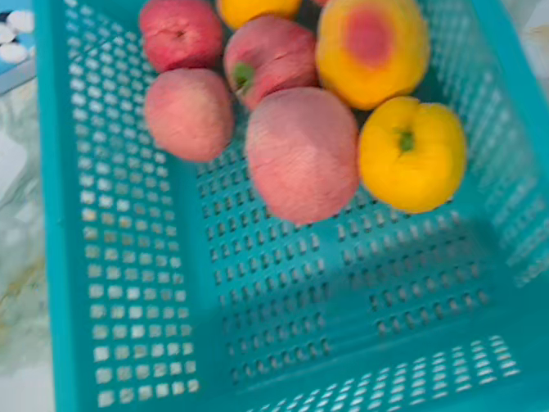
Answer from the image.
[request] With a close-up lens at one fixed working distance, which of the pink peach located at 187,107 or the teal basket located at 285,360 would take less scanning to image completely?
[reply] the pink peach
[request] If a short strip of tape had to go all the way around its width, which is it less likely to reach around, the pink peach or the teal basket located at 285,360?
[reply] the teal basket
